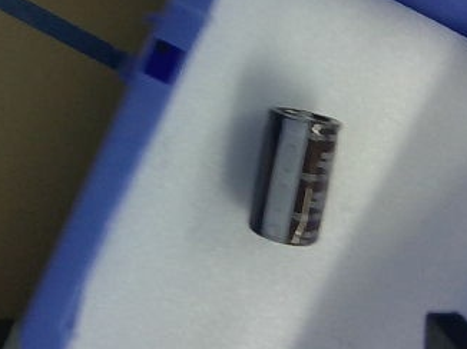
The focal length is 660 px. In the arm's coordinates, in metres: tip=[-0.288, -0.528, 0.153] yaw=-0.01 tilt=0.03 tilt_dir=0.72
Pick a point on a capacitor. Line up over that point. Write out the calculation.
Capacitor: at (295, 178)
Spot straight below the gripper: (187, 185)
Gap right in the picture ~ 0.047 m
Gap up in the picture ~ 0.008 m
Picture right, in the arm's axes = (cos(yaw), sin(yaw)) = (cos(-0.01), sin(-0.01)) = (1.000, -0.010)
Picture up, in the arm's axes = (-sin(yaw), cos(yaw)) = (0.010, 1.000)
Move = gap right * picture right + gap up * picture up = 0.047 * (1.000, -0.010) + 0.008 * (0.010, 1.000) = (0.047, 0.008) m
Target = tip + move = (-0.288, -0.528) + (0.047, 0.008) = (-0.241, -0.520) m
Length of the move = sqrt(0.047**2 + 0.008**2) = 0.048 m
Already lined up (within 0.02 m)? 0.048 >= 0.02, so no
